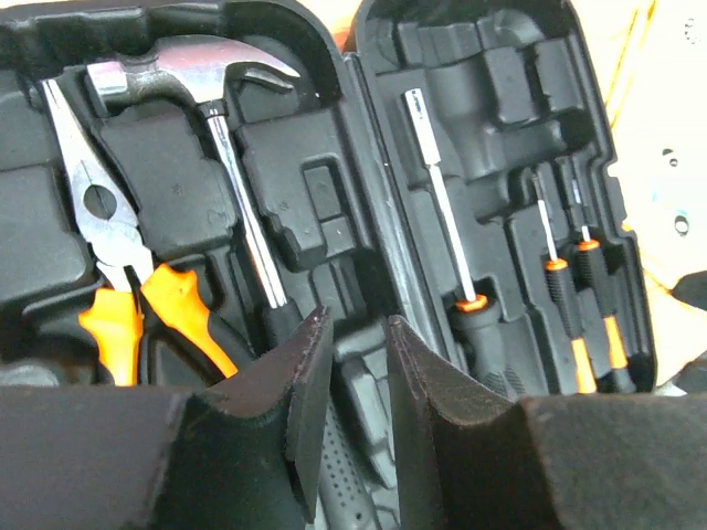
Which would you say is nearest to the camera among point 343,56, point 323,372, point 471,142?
point 323,372

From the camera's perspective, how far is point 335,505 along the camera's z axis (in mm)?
182

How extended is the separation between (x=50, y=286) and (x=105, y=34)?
89 millimetres

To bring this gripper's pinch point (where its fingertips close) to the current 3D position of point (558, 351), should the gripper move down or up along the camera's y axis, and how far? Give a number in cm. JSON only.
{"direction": "down", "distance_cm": 2.6}

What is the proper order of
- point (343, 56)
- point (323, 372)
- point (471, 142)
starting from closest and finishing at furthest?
point (323, 372)
point (343, 56)
point (471, 142)

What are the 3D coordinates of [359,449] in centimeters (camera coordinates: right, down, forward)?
(0.0, 7.9, 18.7)

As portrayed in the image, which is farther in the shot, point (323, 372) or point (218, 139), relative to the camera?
point (218, 139)

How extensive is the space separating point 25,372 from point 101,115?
0.309 feet

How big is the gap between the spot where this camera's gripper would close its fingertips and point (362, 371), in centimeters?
3.9

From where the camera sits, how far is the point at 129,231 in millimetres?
151

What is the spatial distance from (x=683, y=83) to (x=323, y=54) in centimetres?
28.7

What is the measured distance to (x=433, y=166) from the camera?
205mm

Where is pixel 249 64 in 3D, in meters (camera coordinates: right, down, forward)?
(-0.045, -0.082, 0.172)

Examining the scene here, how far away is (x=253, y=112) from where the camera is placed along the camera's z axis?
0.187m

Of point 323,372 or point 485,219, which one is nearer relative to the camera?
point 323,372

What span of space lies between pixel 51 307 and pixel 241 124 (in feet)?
0.327

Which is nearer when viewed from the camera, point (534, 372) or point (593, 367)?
point (534, 372)

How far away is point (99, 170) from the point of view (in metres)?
0.149

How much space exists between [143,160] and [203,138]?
0.082 feet

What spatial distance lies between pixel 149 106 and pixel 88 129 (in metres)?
0.022

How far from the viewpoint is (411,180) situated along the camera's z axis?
201mm

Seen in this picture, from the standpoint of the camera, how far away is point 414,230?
0.620 feet

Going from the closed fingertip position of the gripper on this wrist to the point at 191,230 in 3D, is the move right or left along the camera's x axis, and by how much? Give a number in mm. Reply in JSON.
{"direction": "left", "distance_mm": 61}

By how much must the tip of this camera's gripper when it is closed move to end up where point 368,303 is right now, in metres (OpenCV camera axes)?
(0.004, -0.003, 0.048)

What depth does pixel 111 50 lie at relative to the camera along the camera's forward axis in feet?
0.505

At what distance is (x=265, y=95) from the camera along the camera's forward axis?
0.622 ft

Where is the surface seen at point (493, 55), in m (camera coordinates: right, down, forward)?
(0.070, -0.112, 0.224)
